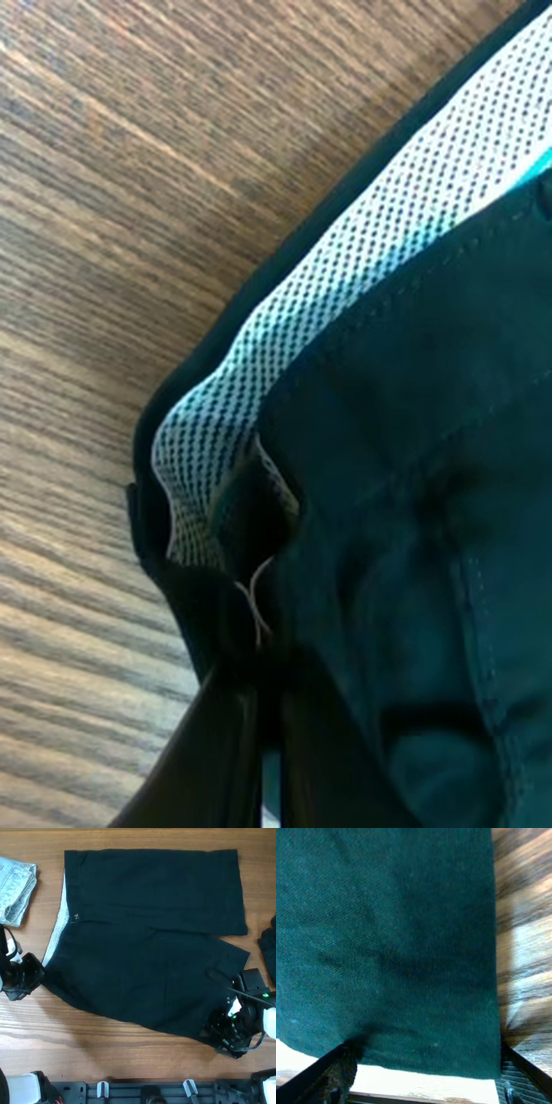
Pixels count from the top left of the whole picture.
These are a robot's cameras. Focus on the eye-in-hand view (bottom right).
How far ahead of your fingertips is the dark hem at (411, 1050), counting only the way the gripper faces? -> ~0.7cm
